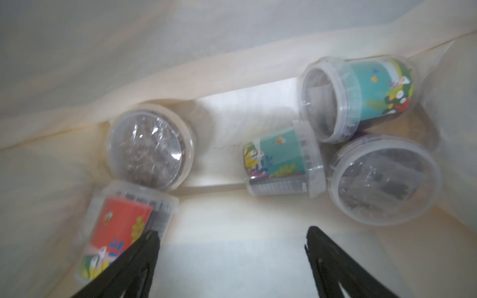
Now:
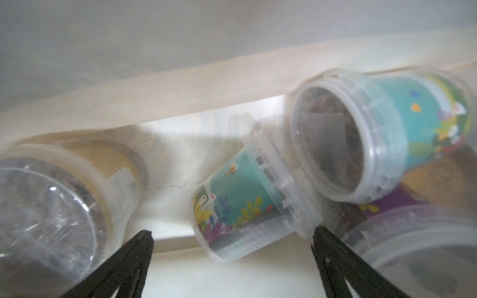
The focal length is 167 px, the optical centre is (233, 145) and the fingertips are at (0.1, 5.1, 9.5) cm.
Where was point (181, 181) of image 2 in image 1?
[221, 144]
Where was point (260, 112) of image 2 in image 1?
[279, 91]
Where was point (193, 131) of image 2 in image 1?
[231, 107]
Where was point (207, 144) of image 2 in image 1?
[241, 116]
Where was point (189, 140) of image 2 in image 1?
[228, 113]
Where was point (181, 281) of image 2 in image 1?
[224, 208]
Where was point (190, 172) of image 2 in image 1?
[228, 138]
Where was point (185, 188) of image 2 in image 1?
[224, 149]
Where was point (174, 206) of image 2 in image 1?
[216, 162]
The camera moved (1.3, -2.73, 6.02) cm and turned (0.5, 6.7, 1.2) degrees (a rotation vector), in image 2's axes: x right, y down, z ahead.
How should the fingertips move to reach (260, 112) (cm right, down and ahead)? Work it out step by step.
In image 1: (279, 91)
Lens distortion: small, but non-square pixels can throw off triangulation
Depth ~ 14.7 cm
Right of the camera ~ 2.3 cm
Down from the camera ~ -2.7 cm
From the fingertips = (right, down, depth) - fingertips = (2.3, -2.7, 14.7) - (0.1, 5.1, 9.5) = (2.2, -7.8, 5.2) cm
Between the fingers? no
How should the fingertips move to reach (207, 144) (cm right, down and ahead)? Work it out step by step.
In image 1: (241, 116)
Lens distortion: small, but non-square pixels can throw off triangulation
Depth ~ 15.3 cm
Right of the camera = (x - centre x) * depth / focal length = (207 - 233) * 15.3 / 167 = -2.4 cm
Down from the camera = (y - centre y) * depth / focal length = (144 - 145) * 15.3 / 167 = -0.1 cm
From the fingertips = (right, down, depth) - fingertips = (-2.4, -0.1, 15.3) - (0.1, 5.1, 9.5) = (-2.5, -5.2, 5.8) cm
Between the fingers? no
